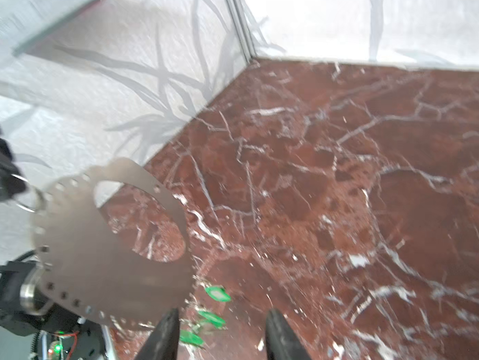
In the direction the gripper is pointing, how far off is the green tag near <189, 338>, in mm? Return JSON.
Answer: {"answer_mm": 143}
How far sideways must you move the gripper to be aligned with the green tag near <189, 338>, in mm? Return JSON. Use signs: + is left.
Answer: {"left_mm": 39}
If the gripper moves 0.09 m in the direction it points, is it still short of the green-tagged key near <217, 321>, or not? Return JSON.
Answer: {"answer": true}
